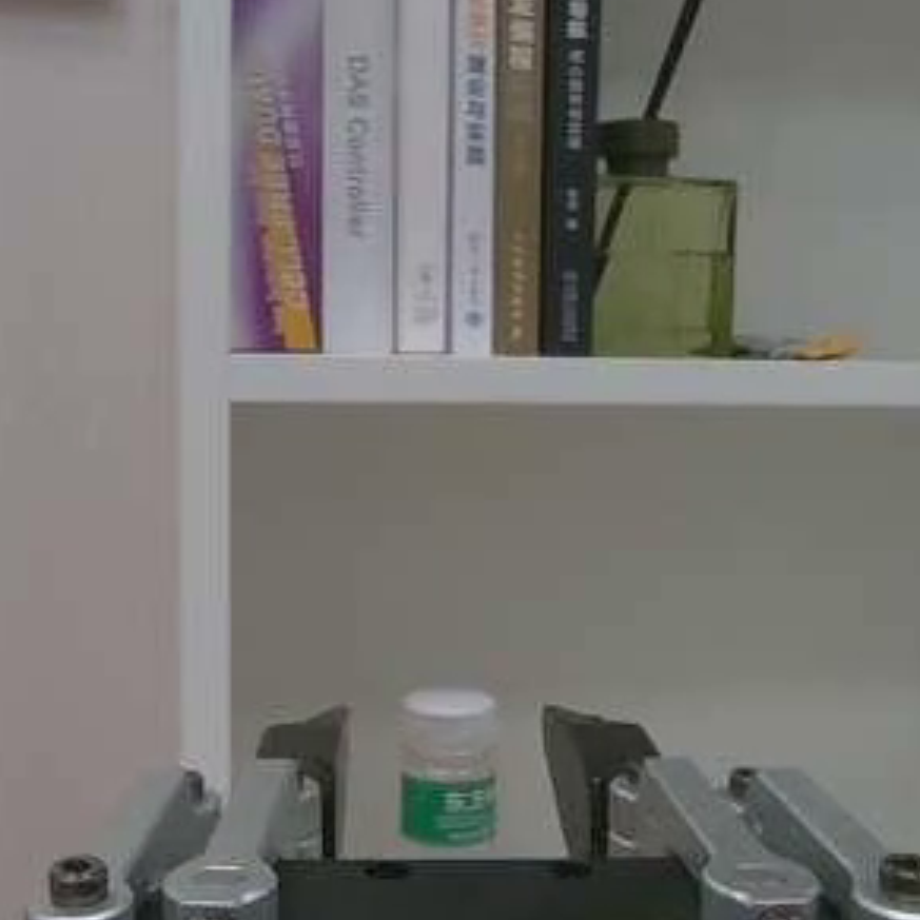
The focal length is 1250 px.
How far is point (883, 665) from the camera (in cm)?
79.9
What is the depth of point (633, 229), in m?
0.61
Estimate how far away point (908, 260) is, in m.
0.78
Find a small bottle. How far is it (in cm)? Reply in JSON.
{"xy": [450, 725], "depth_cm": 50.7}
